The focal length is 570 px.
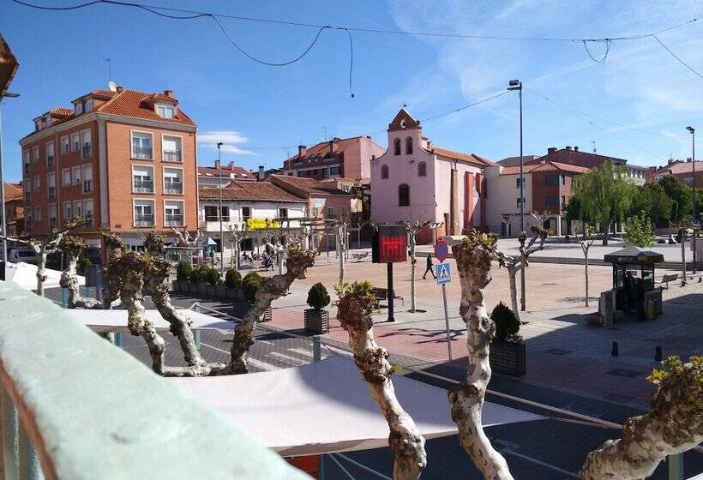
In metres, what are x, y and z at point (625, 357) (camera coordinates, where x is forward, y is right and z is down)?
(14.33, 6.83, 2.94)

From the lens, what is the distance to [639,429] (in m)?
3.65

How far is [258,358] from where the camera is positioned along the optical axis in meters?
15.2

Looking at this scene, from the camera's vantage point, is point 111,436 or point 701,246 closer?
point 111,436

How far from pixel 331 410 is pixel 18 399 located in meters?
6.50

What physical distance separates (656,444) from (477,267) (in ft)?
7.05

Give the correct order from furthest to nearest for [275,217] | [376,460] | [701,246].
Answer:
[275,217]
[701,246]
[376,460]

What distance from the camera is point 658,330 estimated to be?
1738 cm

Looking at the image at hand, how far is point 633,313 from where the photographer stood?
1923cm

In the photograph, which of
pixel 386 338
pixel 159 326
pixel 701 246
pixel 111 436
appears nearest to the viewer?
pixel 111 436

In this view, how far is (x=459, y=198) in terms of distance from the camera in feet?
221

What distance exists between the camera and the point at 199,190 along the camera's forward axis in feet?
168

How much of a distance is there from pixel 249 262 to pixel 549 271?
74.4 ft

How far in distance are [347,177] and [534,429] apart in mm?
70627

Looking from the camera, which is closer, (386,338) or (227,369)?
(227,369)

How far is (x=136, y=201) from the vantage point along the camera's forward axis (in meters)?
42.8

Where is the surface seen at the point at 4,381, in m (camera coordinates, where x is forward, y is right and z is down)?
(1.18, -0.71, 0.29)

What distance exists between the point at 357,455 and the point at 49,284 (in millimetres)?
16112

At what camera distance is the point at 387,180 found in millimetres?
65688

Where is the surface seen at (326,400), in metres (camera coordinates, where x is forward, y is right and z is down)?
(7.52, -0.33, 2.10)

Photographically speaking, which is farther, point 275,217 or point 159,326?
point 275,217

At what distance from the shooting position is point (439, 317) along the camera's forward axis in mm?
20406

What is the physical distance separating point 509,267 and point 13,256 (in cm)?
3640
